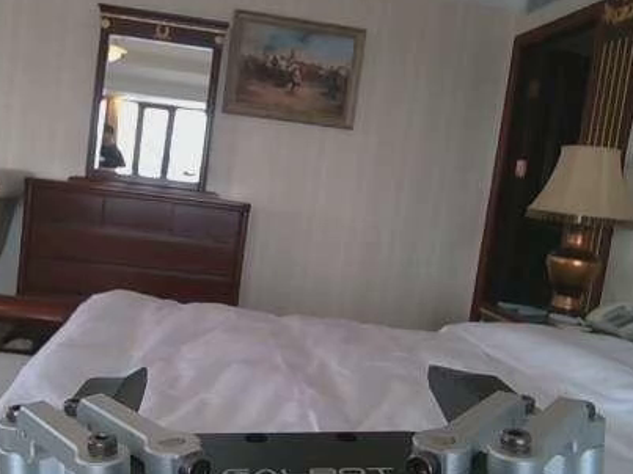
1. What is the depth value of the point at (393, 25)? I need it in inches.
The camera is 150.5 in from the point at (393, 25).
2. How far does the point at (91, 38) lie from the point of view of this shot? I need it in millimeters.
3437 mm.
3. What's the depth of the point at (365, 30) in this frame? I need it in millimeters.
That's 3781 mm.
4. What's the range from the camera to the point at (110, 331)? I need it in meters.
I'd estimate 1.299 m.
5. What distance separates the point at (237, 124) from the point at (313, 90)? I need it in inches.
Around 19.7 in.
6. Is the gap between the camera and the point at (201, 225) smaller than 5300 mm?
yep
